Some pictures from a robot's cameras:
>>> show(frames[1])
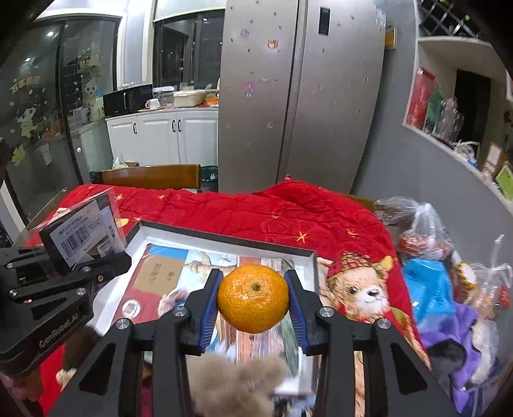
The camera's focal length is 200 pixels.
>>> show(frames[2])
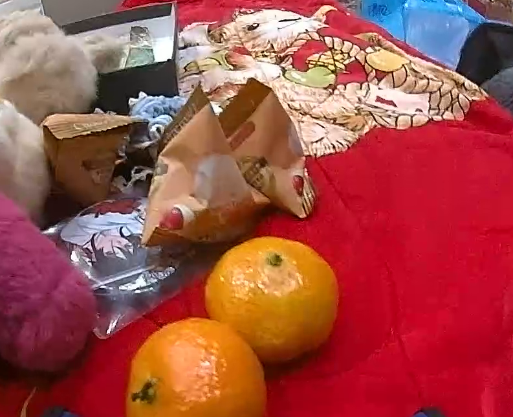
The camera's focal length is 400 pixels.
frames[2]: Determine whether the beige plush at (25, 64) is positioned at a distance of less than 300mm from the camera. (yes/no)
Yes.
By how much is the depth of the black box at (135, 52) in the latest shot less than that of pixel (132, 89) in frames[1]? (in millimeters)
898
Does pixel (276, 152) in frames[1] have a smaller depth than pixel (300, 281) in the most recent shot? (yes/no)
No.
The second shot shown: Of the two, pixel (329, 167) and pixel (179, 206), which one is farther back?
pixel (329, 167)
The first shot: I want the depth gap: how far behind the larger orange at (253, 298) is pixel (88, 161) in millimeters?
1387
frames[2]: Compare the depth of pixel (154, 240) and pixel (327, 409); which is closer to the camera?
pixel (327, 409)
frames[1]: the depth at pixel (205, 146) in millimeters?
1564
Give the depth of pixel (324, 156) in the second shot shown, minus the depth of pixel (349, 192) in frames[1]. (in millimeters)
-1003
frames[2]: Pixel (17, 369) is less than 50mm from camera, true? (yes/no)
No.
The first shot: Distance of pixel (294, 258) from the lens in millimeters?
306
